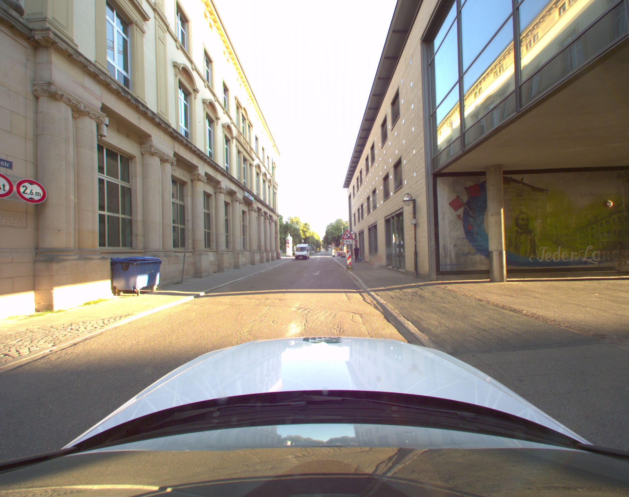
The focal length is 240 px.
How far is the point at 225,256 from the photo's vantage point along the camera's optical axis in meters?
16.7

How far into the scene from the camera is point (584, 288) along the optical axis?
274 inches

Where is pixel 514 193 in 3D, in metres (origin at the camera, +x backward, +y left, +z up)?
(-9.23, -7.68, 2.06)

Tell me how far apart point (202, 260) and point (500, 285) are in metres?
14.0

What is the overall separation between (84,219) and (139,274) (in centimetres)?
223

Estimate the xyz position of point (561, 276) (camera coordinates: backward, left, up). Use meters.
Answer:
(-9.13, -9.43, -1.11)

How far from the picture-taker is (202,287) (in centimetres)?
1036

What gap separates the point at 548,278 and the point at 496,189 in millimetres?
4020

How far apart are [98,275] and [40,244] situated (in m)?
1.50

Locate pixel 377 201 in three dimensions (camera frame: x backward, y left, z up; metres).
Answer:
(-17.56, -4.39, 3.36)

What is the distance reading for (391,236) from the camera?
14381 mm

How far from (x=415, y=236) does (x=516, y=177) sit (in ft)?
14.1

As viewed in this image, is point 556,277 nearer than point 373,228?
Yes

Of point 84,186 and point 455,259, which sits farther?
point 455,259

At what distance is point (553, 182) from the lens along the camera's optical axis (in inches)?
362

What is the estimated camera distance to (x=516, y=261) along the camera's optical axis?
921 centimetres

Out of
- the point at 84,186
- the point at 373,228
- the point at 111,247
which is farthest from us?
the point at 373,228

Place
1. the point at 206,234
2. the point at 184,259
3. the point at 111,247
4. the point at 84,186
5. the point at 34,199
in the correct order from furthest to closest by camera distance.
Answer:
1. the point at 206,234
2. the point at 184,259
3. the point at 111,247
4. the point at 84,186
5. the point at 34,199

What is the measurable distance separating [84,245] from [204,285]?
15.3 ft

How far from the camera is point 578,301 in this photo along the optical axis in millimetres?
5419

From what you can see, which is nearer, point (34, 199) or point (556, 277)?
point (34, 199)

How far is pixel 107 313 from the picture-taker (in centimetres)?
615

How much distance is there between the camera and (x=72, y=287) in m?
6.54
